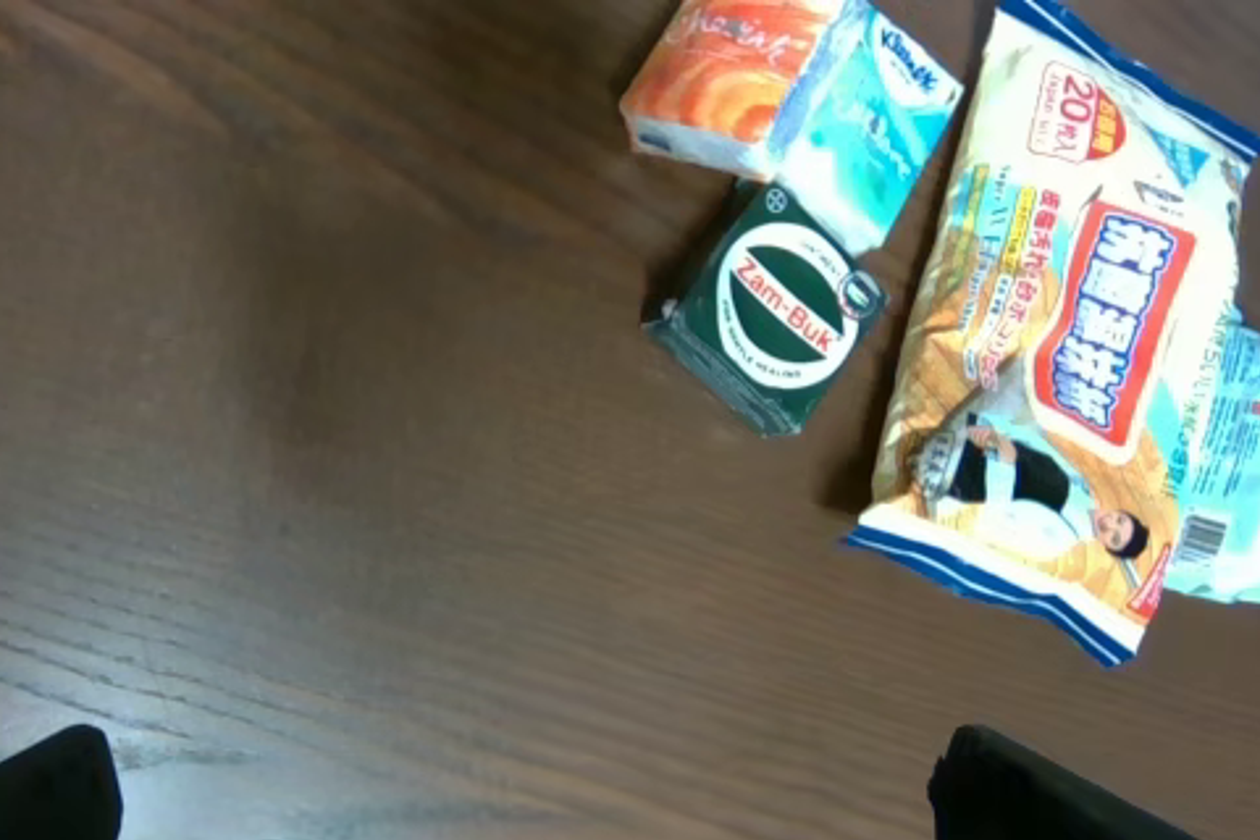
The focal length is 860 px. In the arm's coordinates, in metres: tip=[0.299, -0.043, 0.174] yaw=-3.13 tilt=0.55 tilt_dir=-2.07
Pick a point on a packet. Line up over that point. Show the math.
Packet: at (1074, 300)
Where the gripper would land: (345, 590)
Offset right in the picture ≈ 0.245 m
Offset up in the picture ≈ 0.102 m
Picture right, in the arm's axes = (cos(yaw), sin(yaw)) = (cos(-3.13), sin(-3.13)) = (-1.000, -0.012)
Picture up, in the arm's axes = (-sin(yaw), cos(yaw)) = (0.012, -1.000)
Move = offset right × picture right + offset up × picture up = 0.245 × (-1.000, -0.012) + 0.102 × (0.012, -1.000) = (-0.244, -0.105) m
New position = tip + move = (0.299, -0.043) + (-0.244, -0.105) = (0.055, -0.148) m
Distance to move = √((-0.244)² + (-0.105)²) = 0.266 m
Lined up before moving (within 0.02 m)? 0.266 ≥ 0.02, so no
